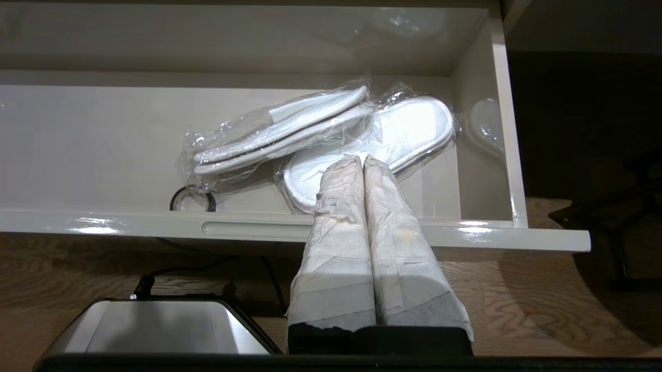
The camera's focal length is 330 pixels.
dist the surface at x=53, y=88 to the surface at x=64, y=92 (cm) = 2.4
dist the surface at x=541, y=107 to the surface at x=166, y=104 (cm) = 101.3
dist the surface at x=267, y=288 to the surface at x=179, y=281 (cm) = 23.2
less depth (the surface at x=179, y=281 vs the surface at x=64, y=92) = surface at x=64, y=92
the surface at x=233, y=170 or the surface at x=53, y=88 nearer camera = surface at x=233, y=170
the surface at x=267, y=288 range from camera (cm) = 86.1
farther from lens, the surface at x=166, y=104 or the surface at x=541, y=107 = surface at x=541, y=107
